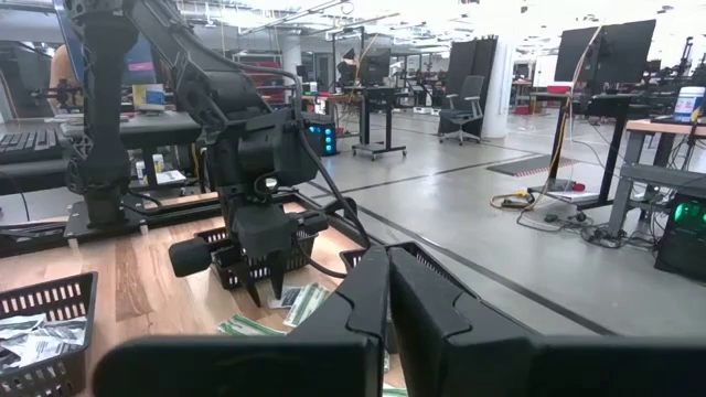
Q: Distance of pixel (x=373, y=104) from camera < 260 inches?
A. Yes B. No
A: A. Yes
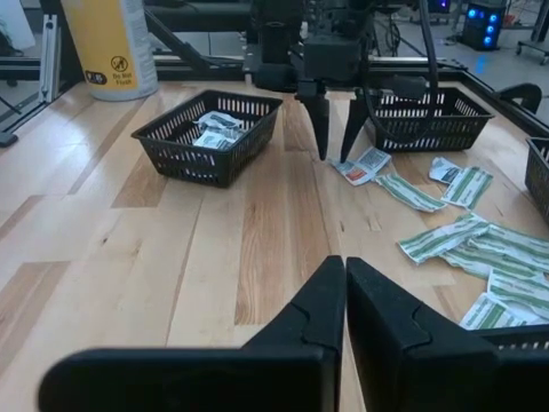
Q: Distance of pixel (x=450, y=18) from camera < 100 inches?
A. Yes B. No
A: B. No
